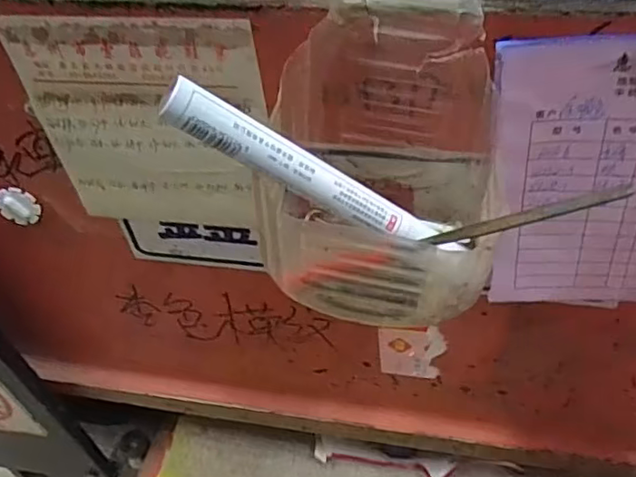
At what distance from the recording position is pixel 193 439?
1.763ft

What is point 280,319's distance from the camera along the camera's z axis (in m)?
0.40

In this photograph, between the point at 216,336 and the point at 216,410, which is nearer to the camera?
the point at 216,336

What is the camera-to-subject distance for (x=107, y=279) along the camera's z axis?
1.369ft

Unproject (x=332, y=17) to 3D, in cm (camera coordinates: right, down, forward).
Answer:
(0.6, -8.8, 23.3)

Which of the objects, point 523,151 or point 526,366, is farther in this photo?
point 526,366

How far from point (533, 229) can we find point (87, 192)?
0.836ft

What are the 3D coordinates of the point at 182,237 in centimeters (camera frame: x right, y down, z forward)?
(-8.3, -0.1, 36.2)

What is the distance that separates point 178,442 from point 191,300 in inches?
7.73

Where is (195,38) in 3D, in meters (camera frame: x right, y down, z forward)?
(-0.055, -0.090, 0.264)

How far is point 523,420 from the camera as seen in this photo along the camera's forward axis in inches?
16.30

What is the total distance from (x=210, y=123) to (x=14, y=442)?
613 millimetres

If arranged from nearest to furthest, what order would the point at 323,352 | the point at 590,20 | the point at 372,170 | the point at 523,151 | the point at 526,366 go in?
the point at 590,20 < the point at 523,151 < the point at 372,170 < the point at 526,366 < the point at 323,352

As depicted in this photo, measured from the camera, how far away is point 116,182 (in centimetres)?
34.0

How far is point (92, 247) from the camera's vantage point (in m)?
0.40

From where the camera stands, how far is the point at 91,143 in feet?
1.06

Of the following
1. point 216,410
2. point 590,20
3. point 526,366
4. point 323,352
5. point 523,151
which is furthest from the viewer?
point 216,410

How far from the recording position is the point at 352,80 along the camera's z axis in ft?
0.84

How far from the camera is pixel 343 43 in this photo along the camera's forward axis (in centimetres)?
24.2

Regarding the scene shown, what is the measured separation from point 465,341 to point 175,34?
9.81 inches

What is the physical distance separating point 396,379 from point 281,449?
0.537 feet

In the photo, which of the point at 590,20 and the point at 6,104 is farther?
the point at 6,104

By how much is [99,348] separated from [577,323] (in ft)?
1.18
